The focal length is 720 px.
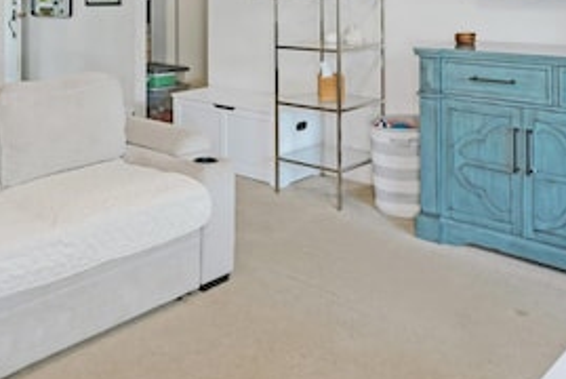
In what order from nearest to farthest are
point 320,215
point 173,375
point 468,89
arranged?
point 173,375
point 468,89
point 320,215

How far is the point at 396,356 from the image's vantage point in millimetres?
2572

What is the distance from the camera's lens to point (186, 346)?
259cm

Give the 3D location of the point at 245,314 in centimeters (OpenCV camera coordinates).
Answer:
(-15, 48, 286)

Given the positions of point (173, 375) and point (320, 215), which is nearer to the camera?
point (173, 375)

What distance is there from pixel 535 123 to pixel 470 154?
36 centimetres

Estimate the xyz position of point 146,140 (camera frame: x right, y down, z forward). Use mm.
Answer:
(-632, -232, 3272)

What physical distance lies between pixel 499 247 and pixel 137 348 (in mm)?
1837

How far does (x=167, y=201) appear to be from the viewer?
2728mm

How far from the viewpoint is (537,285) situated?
320 centimetres

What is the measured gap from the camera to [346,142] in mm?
4706

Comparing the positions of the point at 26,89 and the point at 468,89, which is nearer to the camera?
the point at 26,89

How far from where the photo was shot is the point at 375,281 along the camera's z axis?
10.6 ft

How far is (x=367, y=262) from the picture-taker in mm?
3451

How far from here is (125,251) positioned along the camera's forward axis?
8.45 ft

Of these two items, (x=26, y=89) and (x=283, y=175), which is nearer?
(x=26, y=89)

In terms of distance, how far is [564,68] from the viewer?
315cm

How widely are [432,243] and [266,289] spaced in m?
1.03

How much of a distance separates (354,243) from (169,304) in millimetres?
1149

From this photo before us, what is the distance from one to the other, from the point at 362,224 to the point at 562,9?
4.99 feet

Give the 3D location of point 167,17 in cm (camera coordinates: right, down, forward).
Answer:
(-120, -178, 723)

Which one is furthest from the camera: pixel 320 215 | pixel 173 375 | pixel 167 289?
pixel 320 215

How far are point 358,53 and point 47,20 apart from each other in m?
4.10
